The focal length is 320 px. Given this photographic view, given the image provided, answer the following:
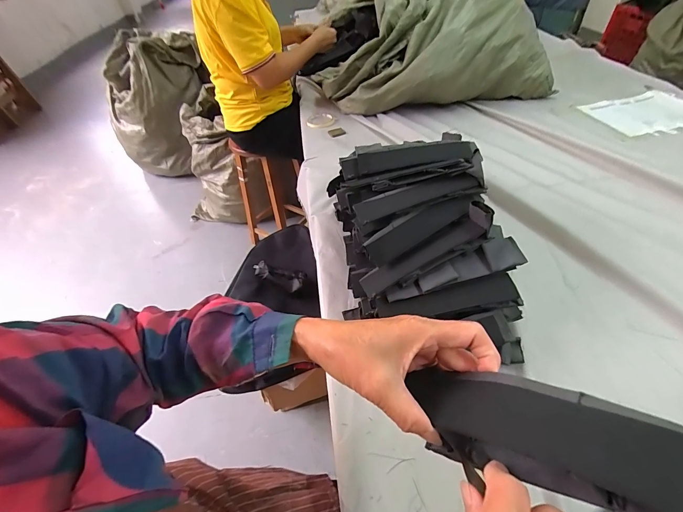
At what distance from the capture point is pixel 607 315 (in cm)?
50.4

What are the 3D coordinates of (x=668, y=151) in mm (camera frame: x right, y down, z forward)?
(819, -261, 799)

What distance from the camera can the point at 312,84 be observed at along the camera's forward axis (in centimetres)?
130.6

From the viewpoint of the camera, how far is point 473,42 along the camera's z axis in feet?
3.032

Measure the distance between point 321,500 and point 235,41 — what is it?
3.993 ft

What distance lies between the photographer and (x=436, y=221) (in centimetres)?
46.5

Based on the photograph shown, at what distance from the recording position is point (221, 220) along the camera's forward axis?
1.872m

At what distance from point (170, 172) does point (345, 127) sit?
176.8 centimetres

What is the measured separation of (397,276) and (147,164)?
2405 mm

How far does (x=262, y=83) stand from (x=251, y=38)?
133 millimetres

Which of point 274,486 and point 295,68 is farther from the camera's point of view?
point 295,68

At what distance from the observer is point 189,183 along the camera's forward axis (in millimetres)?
2277

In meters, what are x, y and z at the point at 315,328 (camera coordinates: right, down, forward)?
(-0.021, 0.058, 0.256)

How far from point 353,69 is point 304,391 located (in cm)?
100.7

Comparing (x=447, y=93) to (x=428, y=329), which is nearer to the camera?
(x=428, y=329)

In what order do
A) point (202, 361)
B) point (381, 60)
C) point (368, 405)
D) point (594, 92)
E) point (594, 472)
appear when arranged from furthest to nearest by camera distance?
point (594, 92) > point (381, 60) > point (368, 405) > point (202, 361) > point (594, 472)

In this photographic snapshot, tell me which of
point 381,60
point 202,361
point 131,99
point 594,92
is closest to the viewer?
point 202,361

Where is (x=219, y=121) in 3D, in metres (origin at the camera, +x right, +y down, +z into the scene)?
(-0.599, -0.655, 1.561)

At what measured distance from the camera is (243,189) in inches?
64.21

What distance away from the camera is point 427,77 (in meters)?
0.947

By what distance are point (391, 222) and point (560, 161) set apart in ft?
1.938

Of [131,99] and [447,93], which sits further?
[131,99]

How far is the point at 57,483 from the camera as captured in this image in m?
0.183
